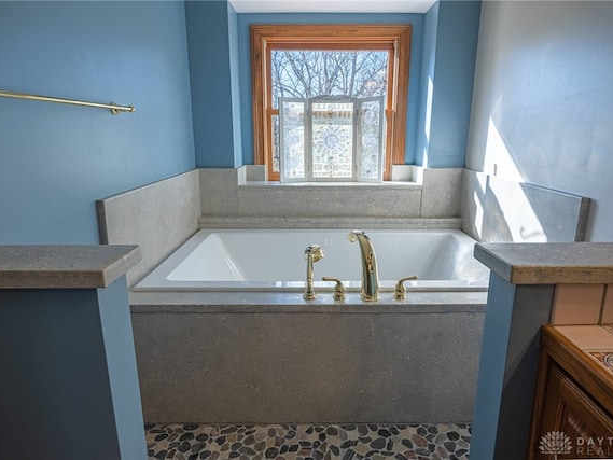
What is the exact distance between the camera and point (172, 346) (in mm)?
1489

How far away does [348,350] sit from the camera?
1.49m

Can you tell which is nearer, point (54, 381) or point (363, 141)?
point (54, 381)

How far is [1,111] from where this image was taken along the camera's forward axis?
1.05m

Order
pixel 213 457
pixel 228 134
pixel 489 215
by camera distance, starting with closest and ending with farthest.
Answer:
pixel 213 457
pixel 489 215
pixel 228 134

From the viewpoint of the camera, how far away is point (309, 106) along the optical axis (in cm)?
284

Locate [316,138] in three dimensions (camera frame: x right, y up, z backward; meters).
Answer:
(0.07, 0.69, -2.88)

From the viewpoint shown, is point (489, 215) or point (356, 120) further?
point (356, 120)

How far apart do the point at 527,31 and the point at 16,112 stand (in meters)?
2.14

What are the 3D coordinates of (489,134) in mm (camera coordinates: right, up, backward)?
(1110, 581, -2279)

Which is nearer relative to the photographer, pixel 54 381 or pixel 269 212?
pixel 54 381

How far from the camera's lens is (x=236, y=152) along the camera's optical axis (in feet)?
9.14

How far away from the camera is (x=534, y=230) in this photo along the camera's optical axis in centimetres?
178

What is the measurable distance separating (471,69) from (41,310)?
8.86ft

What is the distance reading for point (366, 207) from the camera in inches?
109

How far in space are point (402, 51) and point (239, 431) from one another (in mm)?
2655

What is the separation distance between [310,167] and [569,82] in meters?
1.74

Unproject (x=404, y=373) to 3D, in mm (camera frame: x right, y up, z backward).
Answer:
(393, -574, -1514)

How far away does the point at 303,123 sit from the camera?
9.39 feet

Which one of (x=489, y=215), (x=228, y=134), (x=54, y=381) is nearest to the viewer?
(x=54, y=381)

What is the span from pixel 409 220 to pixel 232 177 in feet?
4.32

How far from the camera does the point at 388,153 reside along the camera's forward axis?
2983 millimetres

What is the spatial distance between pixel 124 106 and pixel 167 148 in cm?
52
